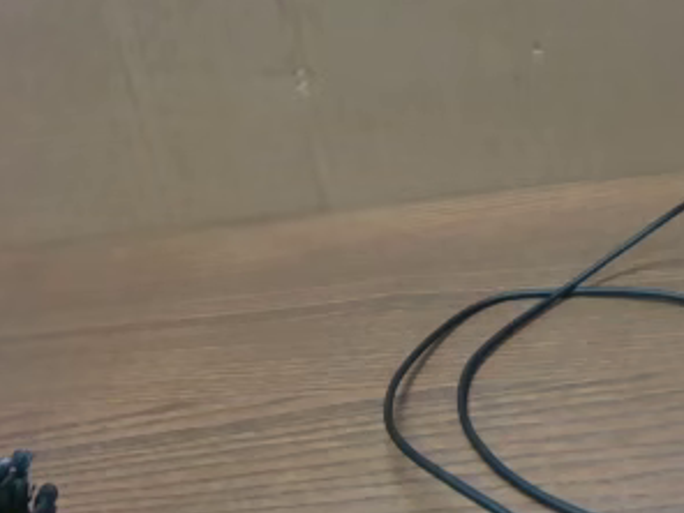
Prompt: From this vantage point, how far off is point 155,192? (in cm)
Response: 69.5cm

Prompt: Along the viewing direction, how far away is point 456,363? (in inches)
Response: 17.0in

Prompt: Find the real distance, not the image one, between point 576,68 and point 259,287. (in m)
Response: 0.299m

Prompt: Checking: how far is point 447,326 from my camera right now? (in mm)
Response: 464mm

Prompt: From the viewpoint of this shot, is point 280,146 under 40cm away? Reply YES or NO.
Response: NO

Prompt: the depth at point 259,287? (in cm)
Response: 57.0cm

